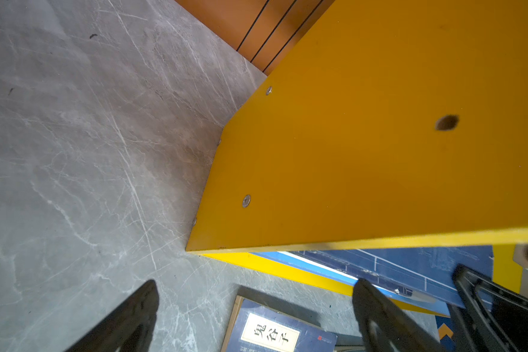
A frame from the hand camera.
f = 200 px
The left-right offset of the navy book with respect to the end effector is 1.3 centimetres right.
In gripper coordinates, the vertical delta from the gripper's pointing axis to the navy book is 21.3 centimetres down.
